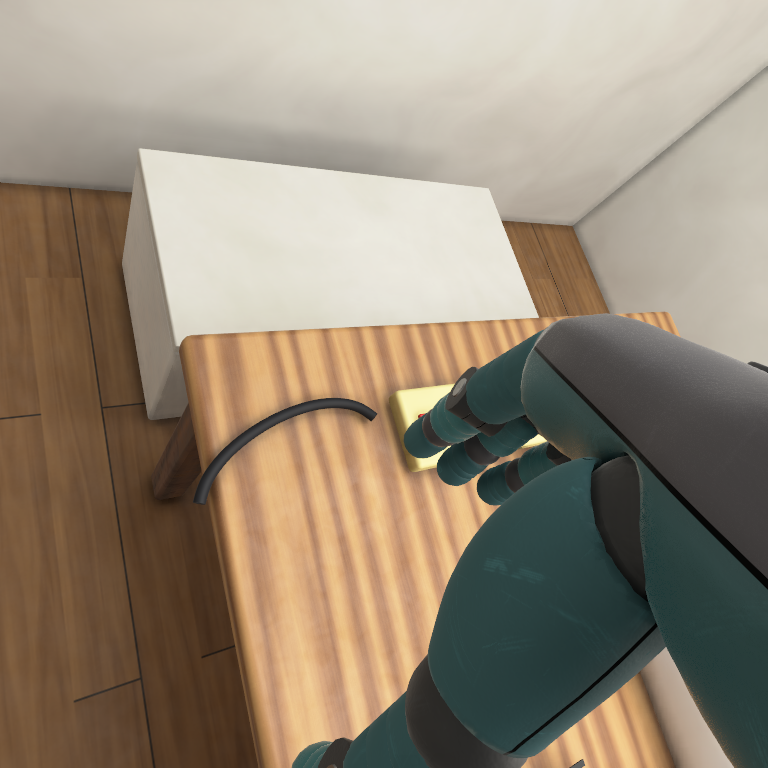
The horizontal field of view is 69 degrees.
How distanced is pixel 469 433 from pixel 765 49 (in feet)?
7.722

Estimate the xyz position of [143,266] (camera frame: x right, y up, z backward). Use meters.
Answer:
(-0.546, 0.267, -1.272)

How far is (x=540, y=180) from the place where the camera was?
2.215 meters

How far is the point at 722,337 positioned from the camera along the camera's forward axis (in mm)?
2139

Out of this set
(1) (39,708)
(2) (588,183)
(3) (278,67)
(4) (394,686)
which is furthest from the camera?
(2) (588,183)

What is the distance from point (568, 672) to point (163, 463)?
4.102 feet

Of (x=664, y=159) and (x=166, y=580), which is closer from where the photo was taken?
(x=166, y=580)

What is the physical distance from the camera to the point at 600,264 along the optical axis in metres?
2.561

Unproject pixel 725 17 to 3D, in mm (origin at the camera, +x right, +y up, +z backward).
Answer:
(1008, 1082, -1656)

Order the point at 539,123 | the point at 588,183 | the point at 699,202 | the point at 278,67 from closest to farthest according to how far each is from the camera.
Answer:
the point at 278,67
the point at 539,123
the point at 699,202
the point at 588,183

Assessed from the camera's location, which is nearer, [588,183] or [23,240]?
[23,240]

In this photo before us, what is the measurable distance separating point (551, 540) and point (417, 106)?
5.845ft

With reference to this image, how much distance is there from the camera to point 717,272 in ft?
6.994

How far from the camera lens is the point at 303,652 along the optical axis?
71.1 cm

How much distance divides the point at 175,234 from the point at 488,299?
808 mm

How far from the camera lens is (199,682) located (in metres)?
1.269

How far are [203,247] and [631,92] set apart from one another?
154.0 centimetres

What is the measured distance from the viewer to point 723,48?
178.2 cm

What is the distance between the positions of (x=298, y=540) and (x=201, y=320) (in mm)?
546

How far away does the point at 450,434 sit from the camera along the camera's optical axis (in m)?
0.178

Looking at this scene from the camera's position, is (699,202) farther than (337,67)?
Yes

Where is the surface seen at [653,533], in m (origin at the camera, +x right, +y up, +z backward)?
(0.032, -0.018, -0.067)

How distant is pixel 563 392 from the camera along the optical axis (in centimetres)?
10.4
